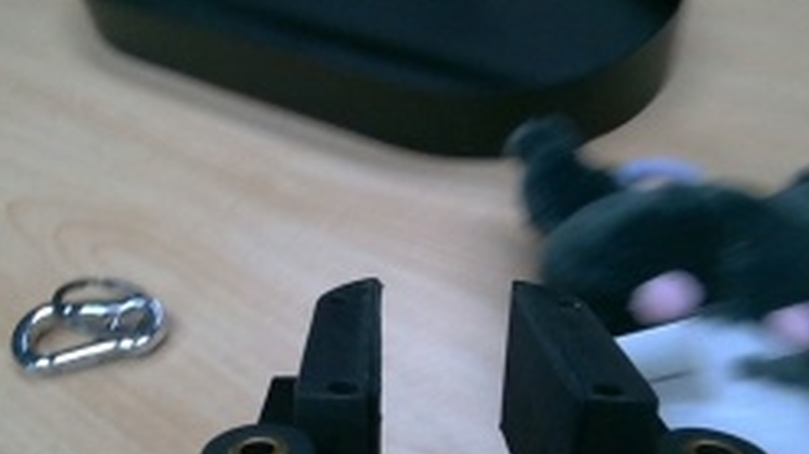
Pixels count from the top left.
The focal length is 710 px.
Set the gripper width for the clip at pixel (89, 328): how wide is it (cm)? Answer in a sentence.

From the image, the width of the clip at pixel (89, 328) is estimated at 5 centimeters.

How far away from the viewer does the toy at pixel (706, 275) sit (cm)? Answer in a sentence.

The camera is separated from the toy at pixel (706, 275) by 15 centimeters.

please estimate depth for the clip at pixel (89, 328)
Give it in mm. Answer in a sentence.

The z-distance from the camera to the clip at pixel (89, 328) is 219 millimeters.

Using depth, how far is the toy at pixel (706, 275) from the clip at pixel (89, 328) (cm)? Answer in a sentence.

The distance from the toy at pixel (706, 275) to the clip at pixel (89, 328) is 17 centimeters.

